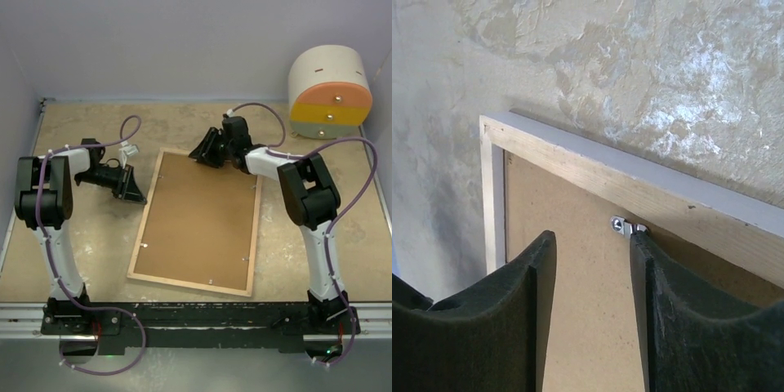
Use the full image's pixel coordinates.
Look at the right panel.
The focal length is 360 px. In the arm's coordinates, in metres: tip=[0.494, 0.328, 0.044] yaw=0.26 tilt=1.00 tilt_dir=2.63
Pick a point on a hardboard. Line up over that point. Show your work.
Hardboard: pixel (587, 328)
Where the gripper would land: (618, 229)
Gap right in the picture ≈ -0.027 m
Gap up in the picture ≈ -0.066 m
Picture right, in the arm's axes = (cos(yaw), sin(yaw)) = (cos(0.26), sin(0.26)) = (0.966, 0.257)
Picture up, in the arm's axes = (-sin(yaw), cos(yaw)) = (-0.257, 0.966)
Move = gap right × picture right + gap up × picture up = -0.027 × (0.966, 0.257) + (-0.066) × (-0.257, 0.966) = (-0.009, -0.071) m
Target = tip + move = (0.494, 0.328) + (-0.009, -0.071) = (0.485, 0.257) m
Distance to move = √((-0.009)² + (-0.071)²) = 0.072 m
Lined up to begin with (within 0.02 m)? 0.072 ≥ 0.02, so no
